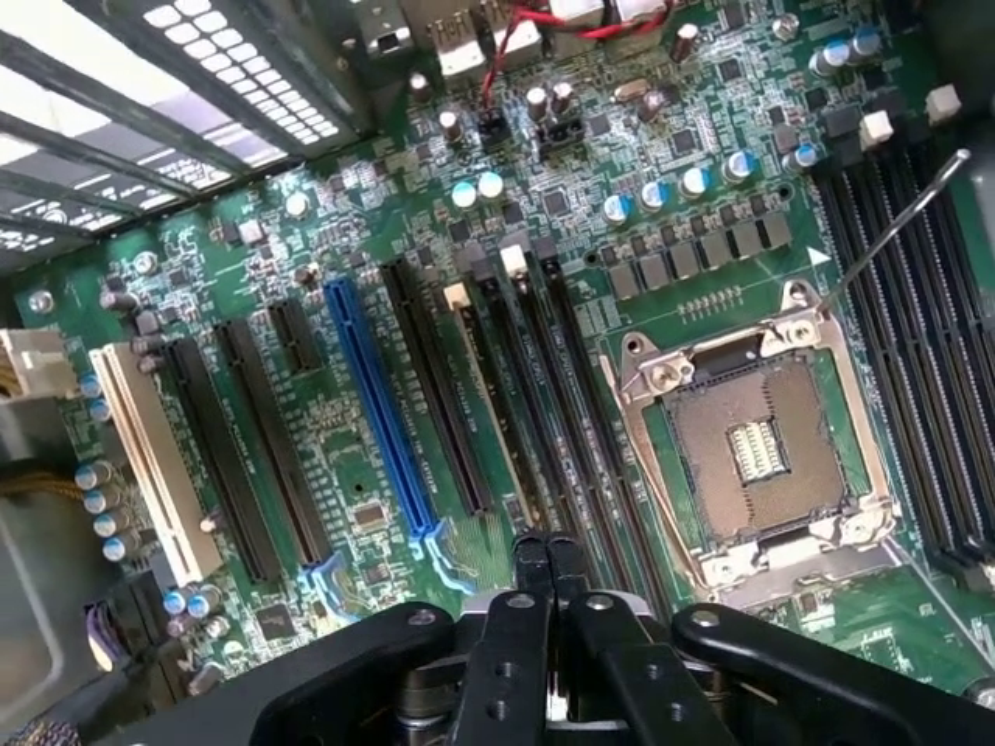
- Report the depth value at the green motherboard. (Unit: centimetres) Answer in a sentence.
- The depth is 20.2 cm.
